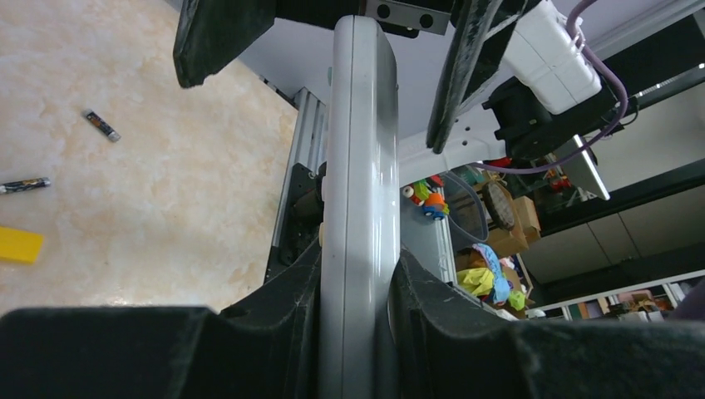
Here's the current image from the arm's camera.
Query: Depth reading at pixel <130, 56>?
Result: About 0.477 m.
Query: Measure the straight-line distance from pixel <130, 56> to pixel <574, 198>.
Result: About 4.674 m.
Query: Guess how far pixel <30, 255> is from the lens.
Result: About 0.307 m.
